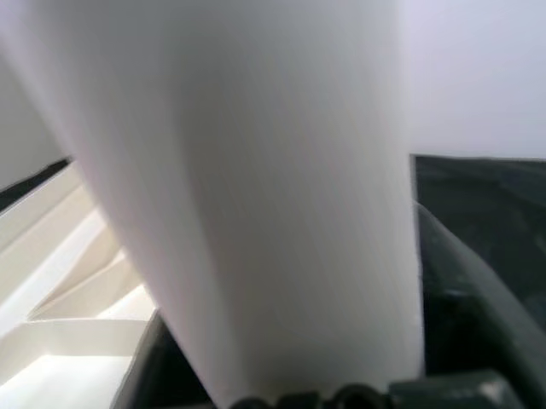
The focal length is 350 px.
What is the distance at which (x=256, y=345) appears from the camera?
6.5cm

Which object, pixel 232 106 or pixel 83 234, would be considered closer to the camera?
pixel 232 106

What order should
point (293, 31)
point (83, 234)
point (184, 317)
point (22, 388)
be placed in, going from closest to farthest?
1. point (293, 31)
2. point (184, 317)
3. point (22, 388)
4. point (83, 234)

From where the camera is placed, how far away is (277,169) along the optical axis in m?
0.051

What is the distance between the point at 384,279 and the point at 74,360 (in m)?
0.217

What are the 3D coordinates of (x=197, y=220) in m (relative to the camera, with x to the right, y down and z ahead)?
(-0.012, 0.003, 0.054)

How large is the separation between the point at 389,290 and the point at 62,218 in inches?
14.44

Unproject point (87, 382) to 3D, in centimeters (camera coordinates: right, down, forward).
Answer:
(-10.5, 10.3, 19.4)

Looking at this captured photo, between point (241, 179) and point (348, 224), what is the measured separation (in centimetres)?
1.9

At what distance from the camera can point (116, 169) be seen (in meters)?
0.053

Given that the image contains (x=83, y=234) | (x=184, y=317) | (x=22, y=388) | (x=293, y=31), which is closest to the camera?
(x=293, y=31)

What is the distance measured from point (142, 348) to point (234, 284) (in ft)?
0.087

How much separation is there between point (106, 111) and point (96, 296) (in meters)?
0.243

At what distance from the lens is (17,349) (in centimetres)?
20.6

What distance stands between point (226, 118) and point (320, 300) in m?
0.035

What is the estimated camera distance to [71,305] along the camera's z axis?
9.48 inches

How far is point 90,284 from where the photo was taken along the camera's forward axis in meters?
0.262

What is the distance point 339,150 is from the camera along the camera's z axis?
52 mm

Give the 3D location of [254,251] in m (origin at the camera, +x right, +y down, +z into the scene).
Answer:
(-0.003, 0.008, 0.056)

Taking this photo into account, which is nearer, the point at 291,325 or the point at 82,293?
the point at 291,325

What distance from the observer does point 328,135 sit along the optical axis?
0.165 feet

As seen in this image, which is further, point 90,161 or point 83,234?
point 83,234

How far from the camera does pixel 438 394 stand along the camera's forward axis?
0.053 m
